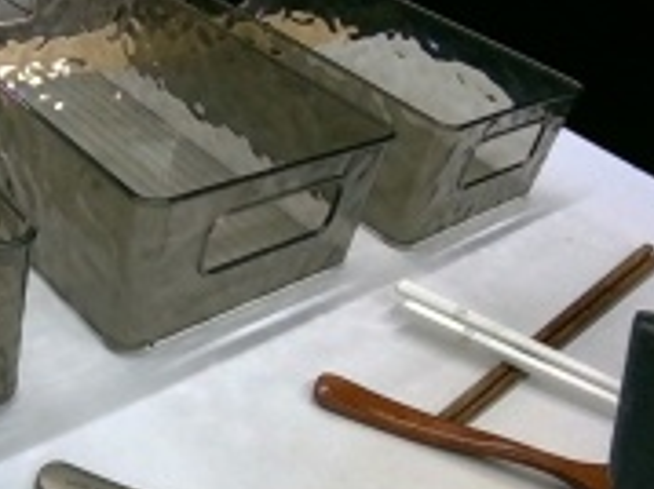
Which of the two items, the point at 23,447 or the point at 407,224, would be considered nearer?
the point at 23,447

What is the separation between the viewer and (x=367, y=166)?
37.4 cm

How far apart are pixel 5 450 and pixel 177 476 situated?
0.062 metres

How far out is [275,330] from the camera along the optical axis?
1.188ft

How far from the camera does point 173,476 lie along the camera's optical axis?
0.910ft

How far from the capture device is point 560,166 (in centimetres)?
60.8

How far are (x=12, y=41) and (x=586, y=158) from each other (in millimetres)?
421

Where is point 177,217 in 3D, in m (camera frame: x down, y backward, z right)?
(-0.010, -0.293, -0.056)

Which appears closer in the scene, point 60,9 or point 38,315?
point 38,315

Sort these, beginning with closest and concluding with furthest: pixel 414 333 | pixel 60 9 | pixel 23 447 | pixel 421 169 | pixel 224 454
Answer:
pixel 23 447
pixel 224 454
pixel 414 333
pixel 421 169
pixel 60 9

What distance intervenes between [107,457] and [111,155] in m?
0.216

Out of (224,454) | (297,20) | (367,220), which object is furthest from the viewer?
(297,20)

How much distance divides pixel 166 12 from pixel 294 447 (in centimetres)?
29.0

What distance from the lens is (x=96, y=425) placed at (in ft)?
0.934

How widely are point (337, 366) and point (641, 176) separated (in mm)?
376

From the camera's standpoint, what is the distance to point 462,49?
0.561m

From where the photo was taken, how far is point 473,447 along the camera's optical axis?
12.83 inches

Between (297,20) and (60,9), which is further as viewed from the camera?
(297,20)

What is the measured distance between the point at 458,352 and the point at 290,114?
15.0cm

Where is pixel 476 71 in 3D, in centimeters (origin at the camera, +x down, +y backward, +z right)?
(-11.6, -55.8, 9.8)

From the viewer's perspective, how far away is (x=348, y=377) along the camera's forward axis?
348 millimetres

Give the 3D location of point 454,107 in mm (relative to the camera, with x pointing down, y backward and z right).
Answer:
(-94, -573, 86)

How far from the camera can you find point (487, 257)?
0.470 m
